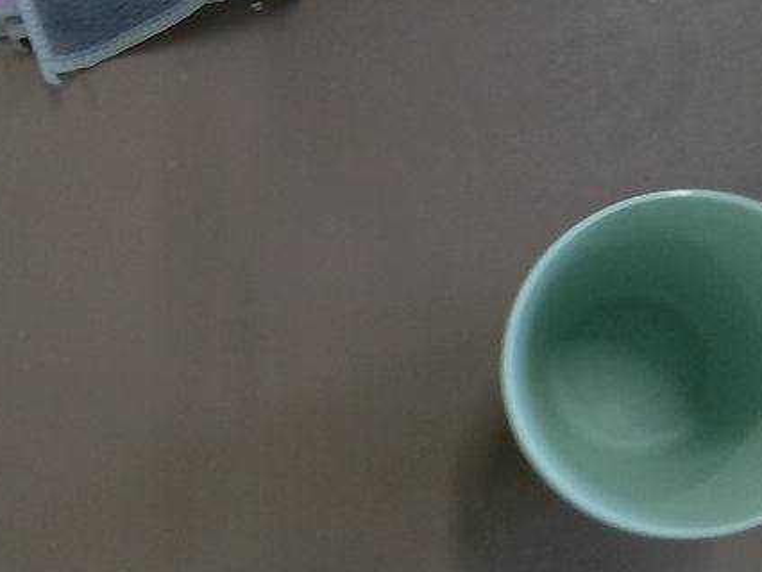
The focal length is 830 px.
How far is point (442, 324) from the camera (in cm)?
27.6
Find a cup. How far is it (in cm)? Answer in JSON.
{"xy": [689, 354], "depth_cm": 25.8}
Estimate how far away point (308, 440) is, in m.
0.281
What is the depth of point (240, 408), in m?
0.287
